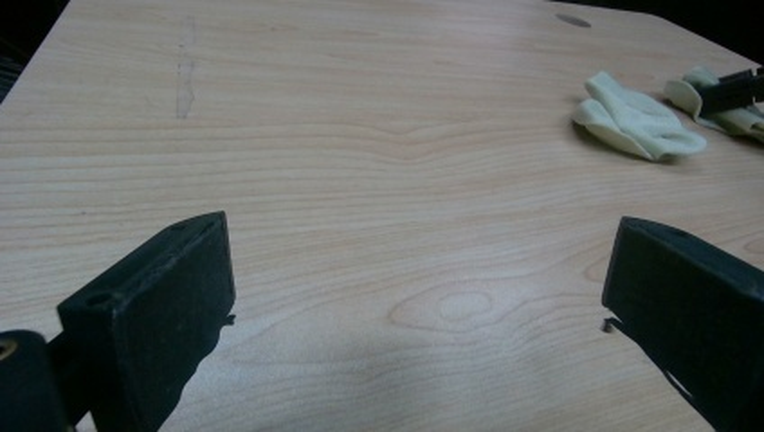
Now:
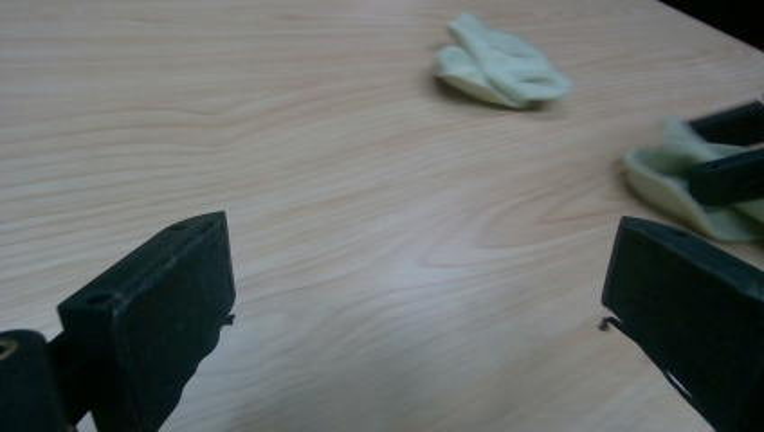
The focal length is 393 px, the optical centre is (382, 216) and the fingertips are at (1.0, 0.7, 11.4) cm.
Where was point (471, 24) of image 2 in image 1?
[607, 82]
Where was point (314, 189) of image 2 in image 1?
[487, 204]
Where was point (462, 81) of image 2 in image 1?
[605, 131]
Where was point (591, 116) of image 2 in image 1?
[725, 175]
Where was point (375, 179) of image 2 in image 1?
[535, 203]
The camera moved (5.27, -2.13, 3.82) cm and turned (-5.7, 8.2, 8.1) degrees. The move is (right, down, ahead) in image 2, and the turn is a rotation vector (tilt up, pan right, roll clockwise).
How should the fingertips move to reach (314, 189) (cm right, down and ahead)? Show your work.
In image 1: (487, 204)
Lens distortion: small
Without the rotation = (487, 204) rotated by (5.7, -8.2, -8.1) degrees = (424, 155)
Disparity in x = 424 − 314 = 110 px
Pixels from centre = 424 − 382 = 42 px
Depth = (focal length × move right − pixels from centre × move ahead) / disparity = (393 × 5.27 − 42 × 3.82) / 110 = (2071.11 − 160.44) / 110 = 1910.67 / 110 = 17.4 cm
Right of the camera = (x − centre x) × depth / focal length = (314 − 382) × 17.4 / 393 = -3.0 cm
Down from the camera = (y − centre y) × depth / focal length = (189 − 216) × 17.4 / 393 = -1.2 cm
From the fingertips = (right, down, depth) − fingertips = (-3.0, -1.2, 17.4) − (1.0, 0.7, 11.4) = (-4.0, -1.9, 6.0) cm
Between the fingers? no
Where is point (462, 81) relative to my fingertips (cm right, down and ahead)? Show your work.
In image 1: (605, 131)
Lens distortion: small
Without the rotation = (605, 131) rotated by (5.7, -8.2, -8.1) degrees = (525, 70)
Disparity in x = 525 − 462 = 63 px
Pixels from centre = 525 − 382 = 143 px
Depth = (focal length × move right − pixels from centre × move ahead) / disparity = (393 × 5.27 − 143 × 3.82) / 63 = (2071.11 − 546.26) / 63 = 1524.85 / 63 = 24.2 cm
Right of the camera = (x − centre x) × depth / focal length = (462 − 382) × 24.2 / 393 = 4.9 cm
Down from the camera = (y − centre y) × depth / focal length = (81 − 216) × 24.2 / 393 = -8.3 cm
From the fingertips = (right, down, depth) − fingertips = (4.9, -8.3, 24.2) − (1.0, 0.7, 11.4) = (3.9, -9.0, 12.8) cm
Between the fingers? no
